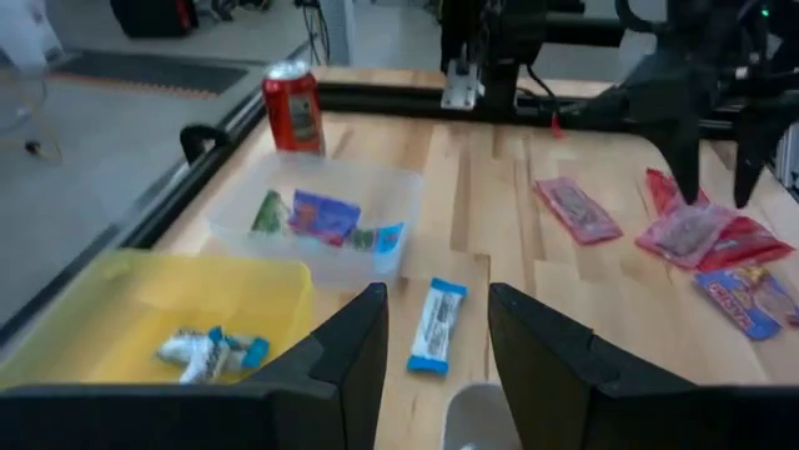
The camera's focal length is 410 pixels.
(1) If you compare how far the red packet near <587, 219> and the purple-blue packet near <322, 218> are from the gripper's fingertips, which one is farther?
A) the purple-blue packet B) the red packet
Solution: B)
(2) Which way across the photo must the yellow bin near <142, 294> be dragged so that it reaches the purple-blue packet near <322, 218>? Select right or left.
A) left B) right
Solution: B)
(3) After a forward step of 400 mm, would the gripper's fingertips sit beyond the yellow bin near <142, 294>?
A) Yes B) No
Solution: A)
